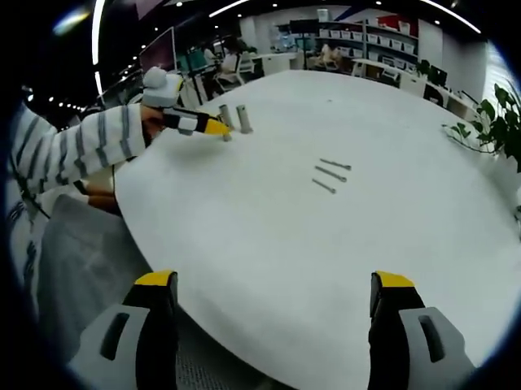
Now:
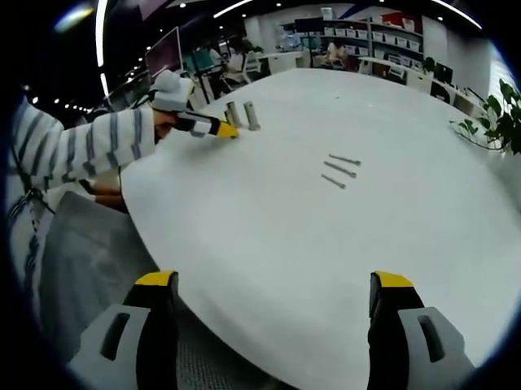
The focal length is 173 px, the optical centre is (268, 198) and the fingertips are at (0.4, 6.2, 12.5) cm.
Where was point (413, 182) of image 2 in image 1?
[404, 185]
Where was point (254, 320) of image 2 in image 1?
[252, 321]
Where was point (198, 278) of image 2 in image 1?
[195, 279]
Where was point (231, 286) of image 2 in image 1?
[226, 288]
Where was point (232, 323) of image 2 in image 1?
[231, 324]
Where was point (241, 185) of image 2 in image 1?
[233, 188]
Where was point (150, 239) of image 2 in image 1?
[143, 240]
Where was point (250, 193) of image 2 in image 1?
[242, 196]
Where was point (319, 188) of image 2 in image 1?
[311, 191]
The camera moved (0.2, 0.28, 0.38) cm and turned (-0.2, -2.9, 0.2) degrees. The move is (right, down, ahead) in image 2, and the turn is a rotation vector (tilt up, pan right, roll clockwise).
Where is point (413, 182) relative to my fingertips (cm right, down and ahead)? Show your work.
Match in image 1: (404, 185)
Lens distortion: too large to triangulate
Depth by eye: about 19.3 cm
Right of the camera: about 21.8 cm
Down from the camera: about -2.5 cm
From the fingertips = (right, down, depth) - fingertips = (21.8, -2.5, 19.3) - (0.4, 6.2, 12.5) = (21.4, -8.7, 6.8) cm
Would closing now pinch that exact spot? no
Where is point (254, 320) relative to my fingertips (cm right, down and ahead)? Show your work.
Match in image 1: (252, 321)
Lens distortion: too large to triangulate
Depth by eye: about 13.2 cm
Right of the camera: about -1.3 cm
Down from the camera: about 11.4 cm
From the fingertips = (right, down, depth) - fingertips = (-1.3, 11.4, 13.2) - (0.4, 6.2, 12.5) = (-1.7, 5.2, 0.7) cm
Would closing now pinch that exact spot? no
